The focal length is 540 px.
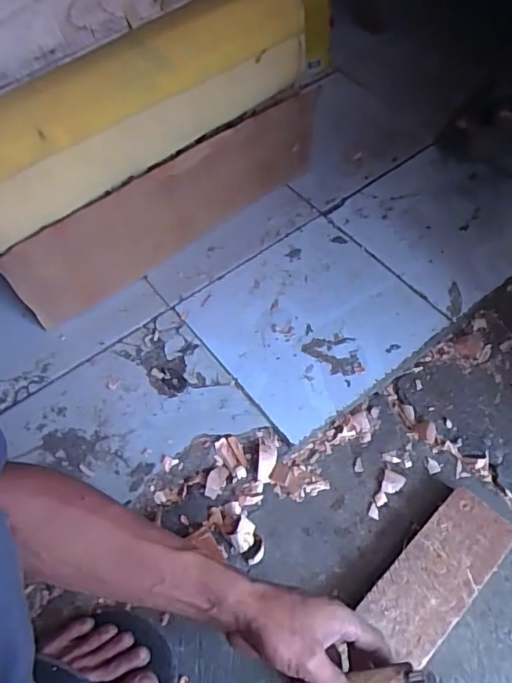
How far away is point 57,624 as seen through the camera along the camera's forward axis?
600mm

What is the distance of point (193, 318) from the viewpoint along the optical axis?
796 mm

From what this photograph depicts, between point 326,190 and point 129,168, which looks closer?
point 129,168

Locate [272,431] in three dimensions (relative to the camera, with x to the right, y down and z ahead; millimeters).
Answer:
(24, 116, 691)

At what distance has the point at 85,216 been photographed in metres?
0.700

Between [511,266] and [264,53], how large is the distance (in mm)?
463

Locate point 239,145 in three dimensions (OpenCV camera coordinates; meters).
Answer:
(-0.021, -0.279, 0.776)

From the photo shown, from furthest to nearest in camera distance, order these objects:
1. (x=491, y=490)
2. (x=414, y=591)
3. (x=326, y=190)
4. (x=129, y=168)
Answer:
(x=326, y=190) > (x=129, y=168) > (x=491, y=490) > (x=414, y=591)

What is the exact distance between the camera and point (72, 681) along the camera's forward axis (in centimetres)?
53.4

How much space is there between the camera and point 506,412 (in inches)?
26.46

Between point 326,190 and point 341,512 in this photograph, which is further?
point 326,190

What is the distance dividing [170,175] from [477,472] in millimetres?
550

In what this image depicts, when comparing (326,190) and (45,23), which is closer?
(45,23)

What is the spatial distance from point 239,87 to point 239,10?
0.295ft

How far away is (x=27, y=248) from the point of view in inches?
26.72

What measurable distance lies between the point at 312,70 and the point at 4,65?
2.161ft

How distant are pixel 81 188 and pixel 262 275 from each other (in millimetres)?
277

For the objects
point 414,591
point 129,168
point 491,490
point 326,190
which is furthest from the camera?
point 326,190

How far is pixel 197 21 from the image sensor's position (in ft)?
2.130

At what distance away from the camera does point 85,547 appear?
1.410 feet

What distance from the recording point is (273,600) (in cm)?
41.9

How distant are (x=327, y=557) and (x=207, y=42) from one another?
63.0cm

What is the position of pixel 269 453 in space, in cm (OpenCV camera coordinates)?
(2.0, 14.2, 67.9)
